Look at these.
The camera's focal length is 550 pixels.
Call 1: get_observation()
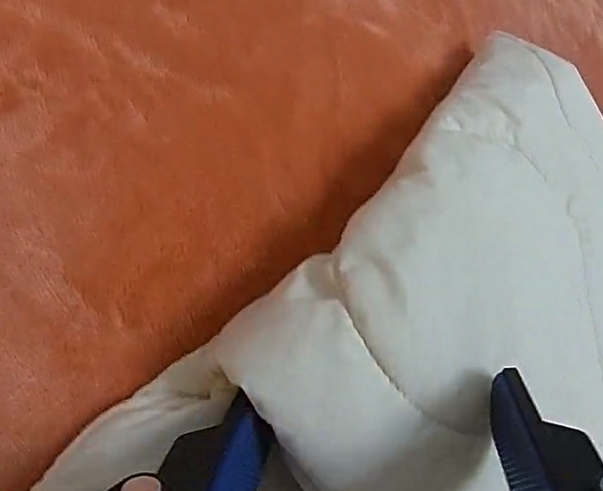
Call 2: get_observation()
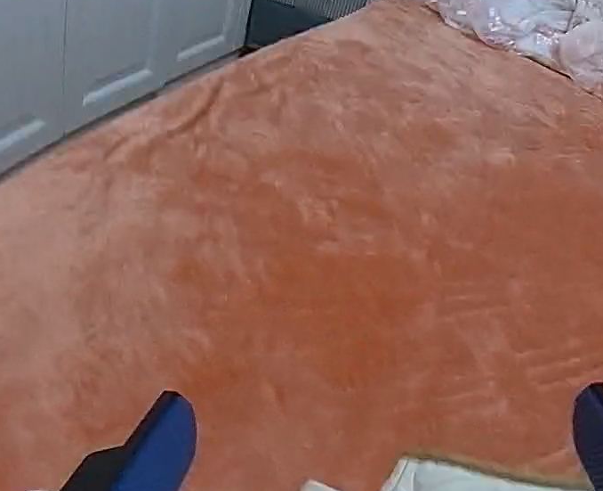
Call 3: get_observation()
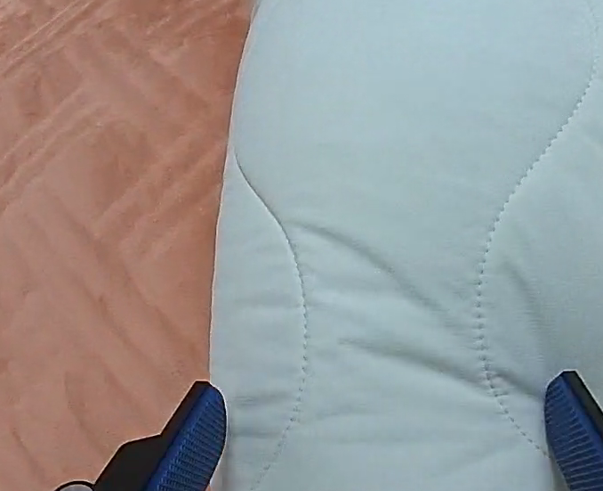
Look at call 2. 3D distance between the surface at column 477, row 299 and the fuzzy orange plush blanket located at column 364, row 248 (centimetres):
11.1
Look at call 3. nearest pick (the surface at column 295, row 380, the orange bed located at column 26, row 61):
surface at column 295, row 380
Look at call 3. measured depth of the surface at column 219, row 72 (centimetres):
28.8
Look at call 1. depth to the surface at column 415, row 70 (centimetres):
21.0
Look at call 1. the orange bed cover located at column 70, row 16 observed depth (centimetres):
12.8
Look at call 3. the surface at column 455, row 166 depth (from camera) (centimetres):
12.2
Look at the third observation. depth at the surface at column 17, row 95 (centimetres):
30.4
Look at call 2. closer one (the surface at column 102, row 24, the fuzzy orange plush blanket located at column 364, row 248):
fuzzy orange plush blanket located at column 364, row 248
